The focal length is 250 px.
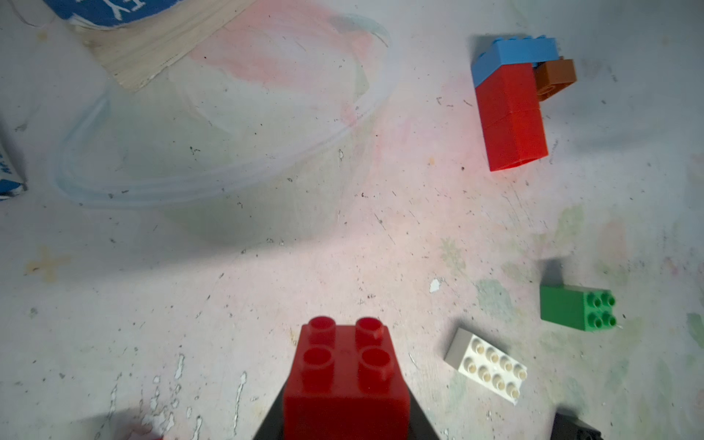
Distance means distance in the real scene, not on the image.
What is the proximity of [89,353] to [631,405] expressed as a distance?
50.7 centimetres

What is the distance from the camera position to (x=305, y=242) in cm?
19.8

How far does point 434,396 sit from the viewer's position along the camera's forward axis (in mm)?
218

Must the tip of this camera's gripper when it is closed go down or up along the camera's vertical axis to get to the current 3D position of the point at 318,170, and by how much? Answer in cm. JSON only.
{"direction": "up", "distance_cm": 10.0}

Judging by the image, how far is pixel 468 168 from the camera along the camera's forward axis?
0.757ft

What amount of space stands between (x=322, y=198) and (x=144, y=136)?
13.3cm

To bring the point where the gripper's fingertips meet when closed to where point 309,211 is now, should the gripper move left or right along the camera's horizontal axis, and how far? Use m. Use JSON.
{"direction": "left", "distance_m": 0.028}

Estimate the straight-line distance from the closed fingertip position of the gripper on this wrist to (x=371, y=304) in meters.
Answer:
0.115

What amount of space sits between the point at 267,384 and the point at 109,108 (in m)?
0.217

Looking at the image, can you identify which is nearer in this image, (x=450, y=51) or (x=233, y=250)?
(x=233, y=250)

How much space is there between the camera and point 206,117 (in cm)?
18.5

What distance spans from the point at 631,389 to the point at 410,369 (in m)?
0.269

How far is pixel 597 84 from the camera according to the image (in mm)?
267

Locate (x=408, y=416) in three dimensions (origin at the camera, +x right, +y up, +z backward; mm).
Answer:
(16, -42, -62)

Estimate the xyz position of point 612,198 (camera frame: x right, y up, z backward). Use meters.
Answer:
(0.291, 0.038, -0.268)

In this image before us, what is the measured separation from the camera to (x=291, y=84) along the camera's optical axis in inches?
7.82

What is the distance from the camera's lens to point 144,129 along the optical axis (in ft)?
0.578

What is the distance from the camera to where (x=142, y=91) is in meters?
0.176

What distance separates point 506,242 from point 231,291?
0.814 feet

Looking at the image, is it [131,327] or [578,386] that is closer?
[131,327]

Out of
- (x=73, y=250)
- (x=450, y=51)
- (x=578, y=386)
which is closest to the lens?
(x=73, y=250)

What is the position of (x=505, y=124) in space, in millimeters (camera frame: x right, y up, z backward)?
(139, 89, -212)

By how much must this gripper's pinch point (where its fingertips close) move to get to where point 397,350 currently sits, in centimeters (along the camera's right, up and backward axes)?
(4.5, -4.1, -11.6)

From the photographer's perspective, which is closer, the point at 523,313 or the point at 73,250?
the point at 73,250

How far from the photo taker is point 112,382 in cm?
16.8

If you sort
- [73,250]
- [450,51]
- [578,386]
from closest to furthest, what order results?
[73,250] < [450,51] < [578,386]

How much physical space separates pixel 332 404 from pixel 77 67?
0.256 meters
